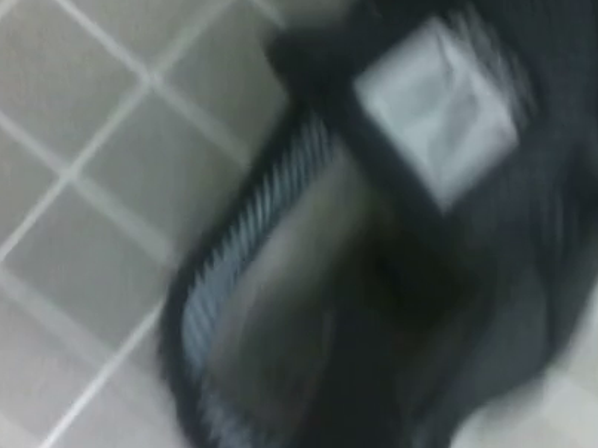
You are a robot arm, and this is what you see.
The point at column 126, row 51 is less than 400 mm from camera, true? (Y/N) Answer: Y
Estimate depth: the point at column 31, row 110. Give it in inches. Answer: Maybe 10.3 in.
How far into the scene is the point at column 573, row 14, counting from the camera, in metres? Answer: It's about 0.212 m away.
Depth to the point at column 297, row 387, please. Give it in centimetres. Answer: Roughly 26.8 cm.
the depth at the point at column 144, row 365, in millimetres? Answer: I'd estimate 270 mm.
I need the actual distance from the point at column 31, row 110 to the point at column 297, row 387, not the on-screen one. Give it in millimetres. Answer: Straight line: 115 mm.
